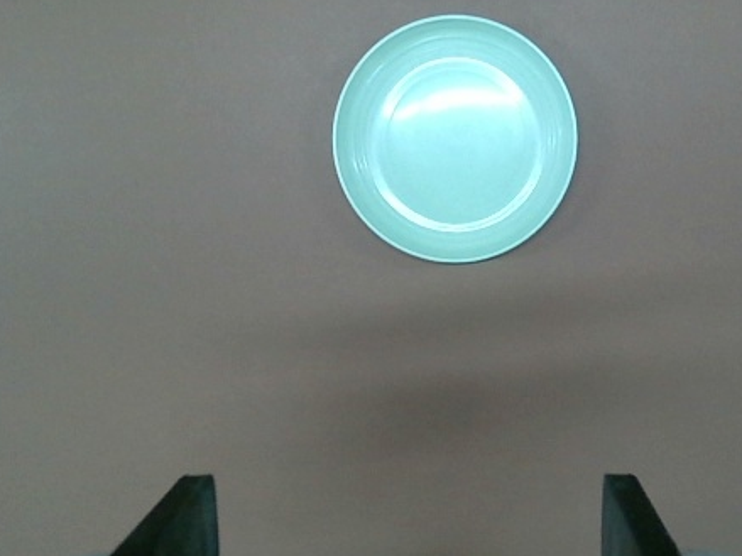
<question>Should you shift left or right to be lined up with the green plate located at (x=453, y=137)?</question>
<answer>That's right.</answer>
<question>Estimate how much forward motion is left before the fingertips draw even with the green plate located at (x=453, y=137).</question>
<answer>The green plate located at (x=453, y=137): 39.4 cm.</answer>
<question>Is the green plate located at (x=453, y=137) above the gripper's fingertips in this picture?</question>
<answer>Yes.</answer>
